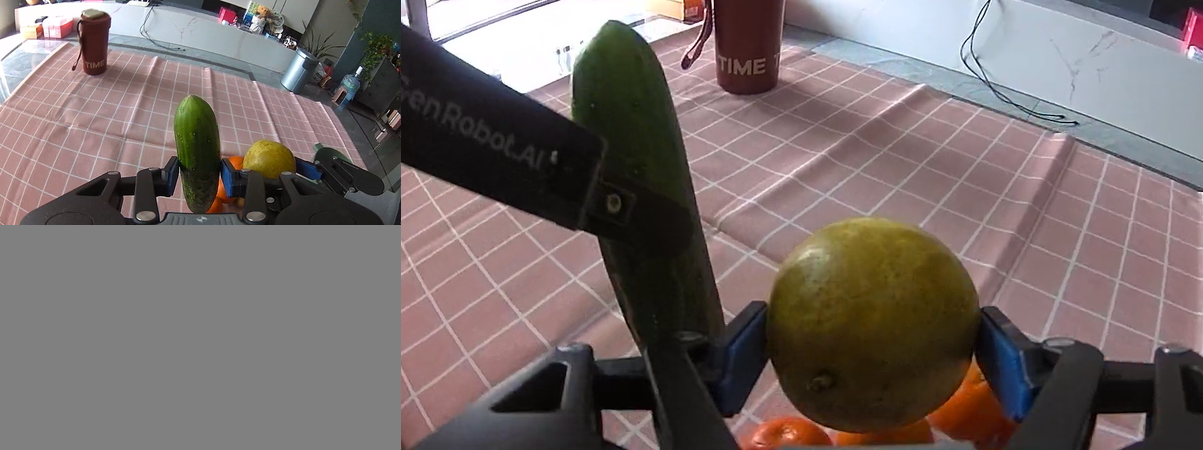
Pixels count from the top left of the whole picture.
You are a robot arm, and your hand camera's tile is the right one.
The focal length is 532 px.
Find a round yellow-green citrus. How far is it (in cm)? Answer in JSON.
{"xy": [875, 326], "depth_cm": 11.1}
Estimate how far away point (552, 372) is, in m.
0.07
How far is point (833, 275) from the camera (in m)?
0.12
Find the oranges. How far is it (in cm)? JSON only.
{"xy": [967, 407], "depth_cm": 23.9}
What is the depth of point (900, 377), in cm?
11.2
